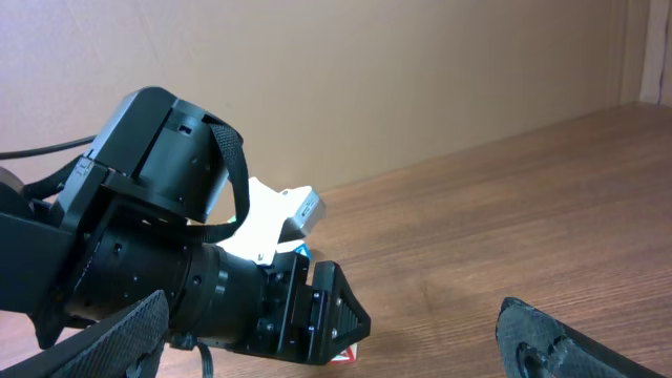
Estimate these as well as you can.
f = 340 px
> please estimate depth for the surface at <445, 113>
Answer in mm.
599mm.
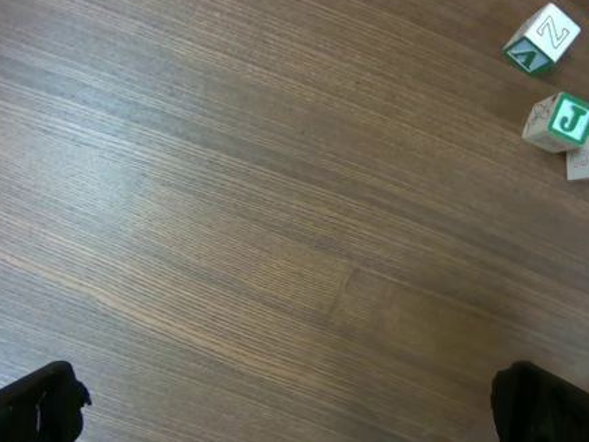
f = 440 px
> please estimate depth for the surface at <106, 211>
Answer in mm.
311mm.
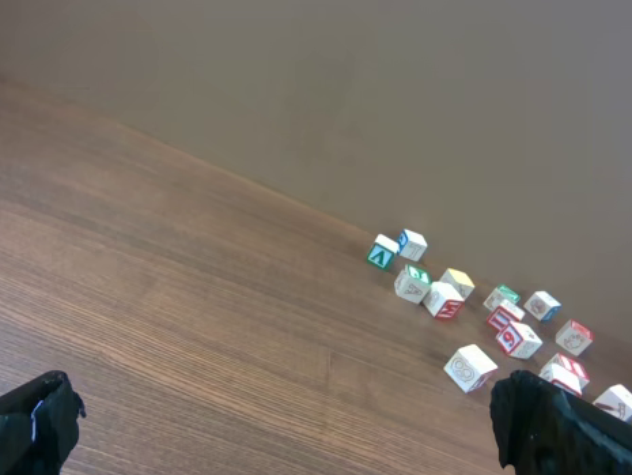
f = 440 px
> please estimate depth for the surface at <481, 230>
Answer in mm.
647mm.
